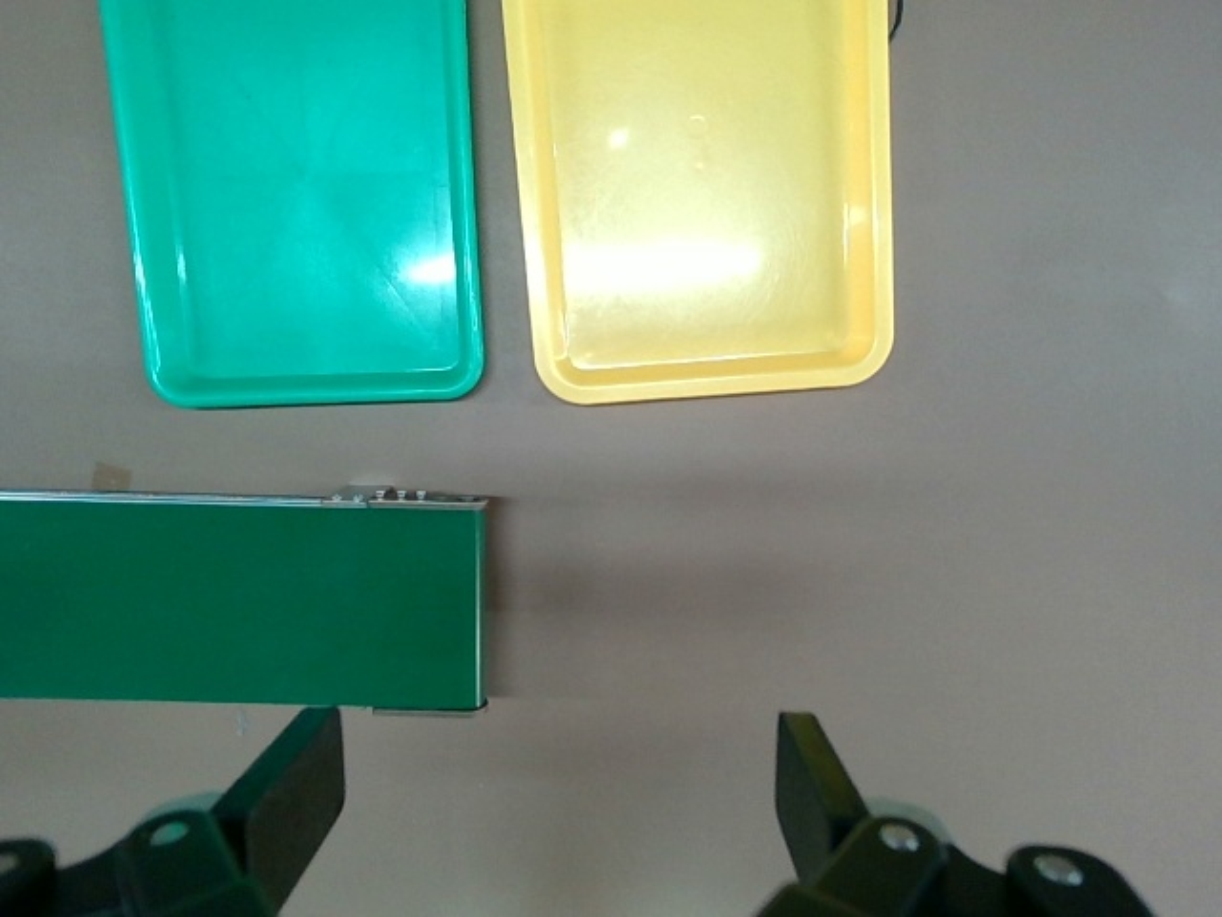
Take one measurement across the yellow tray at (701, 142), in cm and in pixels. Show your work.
True size ≈ 26.4 cm
Edge pixels: (521, 202), (888, 195)
Apparent size = √((888 - 521)² + (202 - 195)²) = 367 px
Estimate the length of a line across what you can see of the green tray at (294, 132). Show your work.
True size ≈ 25.1 cm
Edge pixels: (129, 207), (472, 189)
Apparent size = √((472 - 129)² + (207 - 189)²) = 343 px
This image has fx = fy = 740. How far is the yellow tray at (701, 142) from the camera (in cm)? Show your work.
Distance = focal length × true size / apparent size = 740 × 26.4 / 367 = 53.2 cm
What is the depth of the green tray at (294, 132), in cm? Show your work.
Distance = focal length × true size / apparent size = 740 × 25.1 / 343 = 54.2 cm
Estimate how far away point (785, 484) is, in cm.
58.2
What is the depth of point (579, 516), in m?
0.58
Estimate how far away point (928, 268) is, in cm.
55.7
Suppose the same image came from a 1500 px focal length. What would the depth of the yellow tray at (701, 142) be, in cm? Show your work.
Distance = focal length × true size / apparent size = 1500 × 26.4 / 367 = 107.9 cm
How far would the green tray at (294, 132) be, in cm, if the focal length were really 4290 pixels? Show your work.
Distance = focal length × true size / apparent size = 4290 × 25.1 / 343 = 313.9 cm
